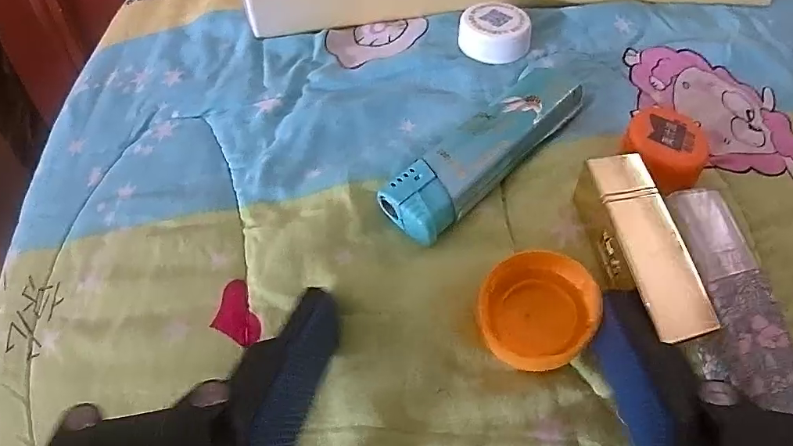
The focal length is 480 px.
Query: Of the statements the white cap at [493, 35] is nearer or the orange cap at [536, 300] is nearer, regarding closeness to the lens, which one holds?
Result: the orange cap is nearer
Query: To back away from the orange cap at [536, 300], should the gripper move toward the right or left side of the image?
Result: left
